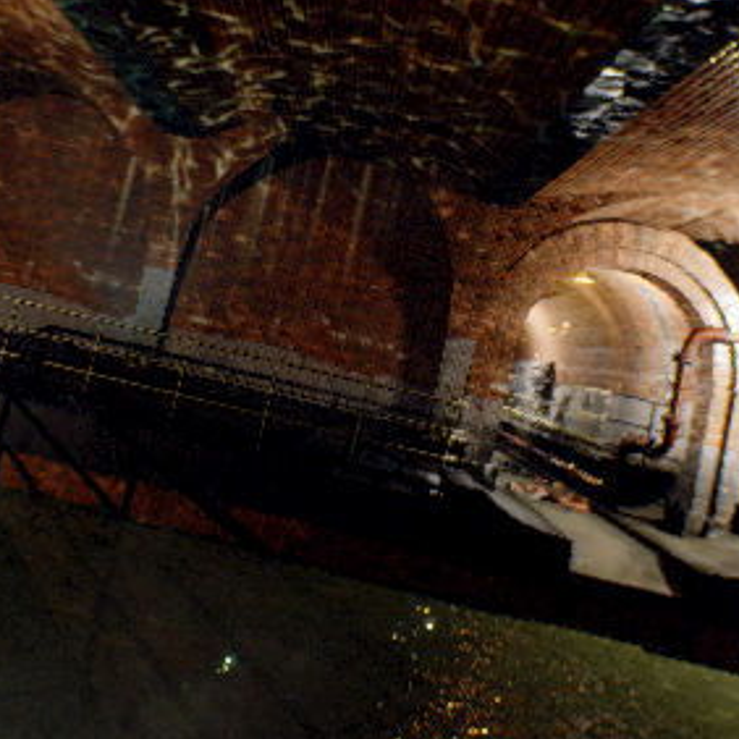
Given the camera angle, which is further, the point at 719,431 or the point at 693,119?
the point at 719,431

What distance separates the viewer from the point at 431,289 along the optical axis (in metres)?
13.8

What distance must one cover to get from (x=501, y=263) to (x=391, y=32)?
599 centimetres

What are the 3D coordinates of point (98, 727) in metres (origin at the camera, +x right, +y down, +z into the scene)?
(-3.63, 4.64, 11.54)

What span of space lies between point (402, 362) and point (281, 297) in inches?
88.0

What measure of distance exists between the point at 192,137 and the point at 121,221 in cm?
215

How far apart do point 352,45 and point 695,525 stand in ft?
31.2

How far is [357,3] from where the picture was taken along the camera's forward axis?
24.1ft

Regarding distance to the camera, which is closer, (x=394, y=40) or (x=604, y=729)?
(x=394, y=40)

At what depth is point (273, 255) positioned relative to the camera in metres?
13.6

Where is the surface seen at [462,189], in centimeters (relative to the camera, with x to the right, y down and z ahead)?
(137, -276, 1253)

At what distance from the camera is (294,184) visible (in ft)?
44.7

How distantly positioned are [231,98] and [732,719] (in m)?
10.3

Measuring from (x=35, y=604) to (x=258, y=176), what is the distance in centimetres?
720

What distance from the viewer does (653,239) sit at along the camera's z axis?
45.1ft

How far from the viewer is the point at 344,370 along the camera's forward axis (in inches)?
541

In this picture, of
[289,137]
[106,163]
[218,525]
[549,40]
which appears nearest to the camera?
[549,40]

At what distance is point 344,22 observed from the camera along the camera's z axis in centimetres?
783

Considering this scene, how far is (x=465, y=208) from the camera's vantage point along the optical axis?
42.0ft

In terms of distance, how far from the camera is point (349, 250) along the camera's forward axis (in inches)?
539

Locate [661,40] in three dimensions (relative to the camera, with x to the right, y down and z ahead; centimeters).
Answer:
(205, -234, 585)

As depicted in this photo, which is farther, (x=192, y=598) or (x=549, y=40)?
(x=192, y=598)

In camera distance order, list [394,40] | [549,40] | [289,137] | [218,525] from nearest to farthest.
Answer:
[549,40]
[394,40]
[218,525]
[289,137]
